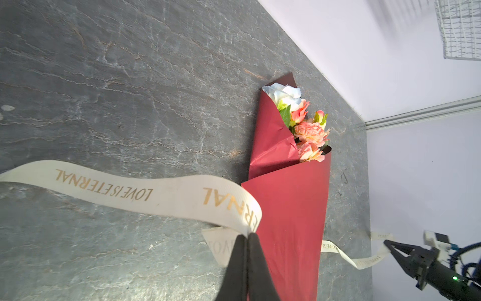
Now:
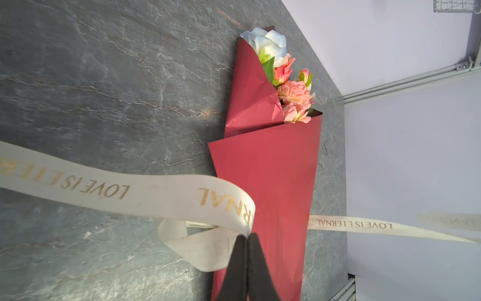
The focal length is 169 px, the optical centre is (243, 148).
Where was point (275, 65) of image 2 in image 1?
[291, 110]
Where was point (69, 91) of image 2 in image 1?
[146, 147]
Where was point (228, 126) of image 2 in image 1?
[251, 164]
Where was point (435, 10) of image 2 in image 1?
[445, 57]
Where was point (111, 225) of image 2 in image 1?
[165, 241]
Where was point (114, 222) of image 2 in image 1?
[167, 239]
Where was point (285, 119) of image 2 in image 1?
[302, 157]
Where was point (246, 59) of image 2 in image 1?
[266, 109]
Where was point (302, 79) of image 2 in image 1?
[317, 120]
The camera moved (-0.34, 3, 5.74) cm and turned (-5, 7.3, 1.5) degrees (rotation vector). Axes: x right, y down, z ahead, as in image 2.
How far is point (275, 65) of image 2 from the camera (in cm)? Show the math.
Same point in image 1: (291, 110)
Lens distortion: small, but non-square pixels can throw off triangulation
Depth by eye ≈ 30.7 cm
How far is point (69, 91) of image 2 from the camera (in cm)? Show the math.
Same point in image 1: (146, 147)
Lens distortion: small
With the camera's turn undone = (146, 147) rotated by (5, -7.3, -1.5) degrees = (114, 135)
Shift in x = 114 - 69 = 45 px
Pixels from centre = 114 - 243 = -129 px
Depth = (focal length × move right - pixels from centre × move ahead) / shift = (169 × (-0.34) - (-129) × 5.74) / 45 = (-57.46 - (-740.46)) / 45 = 683 / 45 = 15.2 cm
